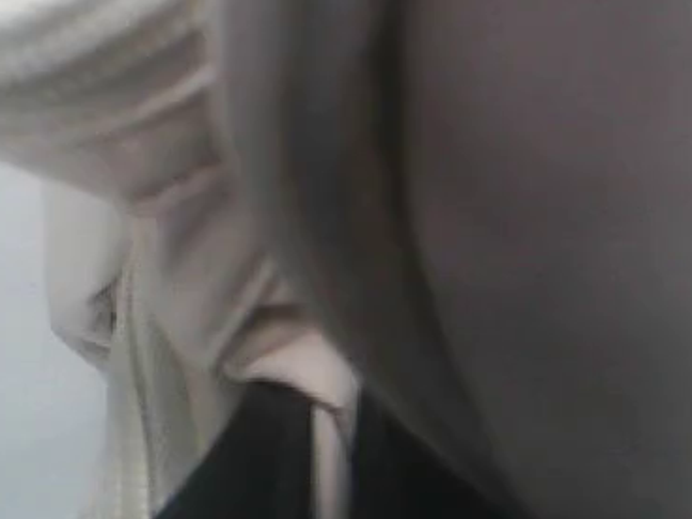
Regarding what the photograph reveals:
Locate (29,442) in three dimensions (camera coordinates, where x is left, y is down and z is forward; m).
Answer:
(0.069, 0.040, 0.207)

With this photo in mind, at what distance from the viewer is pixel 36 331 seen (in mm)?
196

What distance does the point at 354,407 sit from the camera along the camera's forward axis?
10.2 cm

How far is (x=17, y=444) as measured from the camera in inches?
8.15

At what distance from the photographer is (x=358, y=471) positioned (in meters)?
0.091

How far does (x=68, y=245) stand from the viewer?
7.24 inches

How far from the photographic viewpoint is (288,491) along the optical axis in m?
0.086

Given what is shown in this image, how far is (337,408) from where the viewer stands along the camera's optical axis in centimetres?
10.2

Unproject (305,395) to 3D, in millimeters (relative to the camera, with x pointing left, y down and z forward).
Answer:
(4, 15, 104)

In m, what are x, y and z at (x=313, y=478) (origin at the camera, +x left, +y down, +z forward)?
(0.003, 0.021, 0.090)

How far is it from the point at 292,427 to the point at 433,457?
0.048ft

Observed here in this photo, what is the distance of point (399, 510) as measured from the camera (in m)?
0.084

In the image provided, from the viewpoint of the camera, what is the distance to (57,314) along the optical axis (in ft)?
0.631
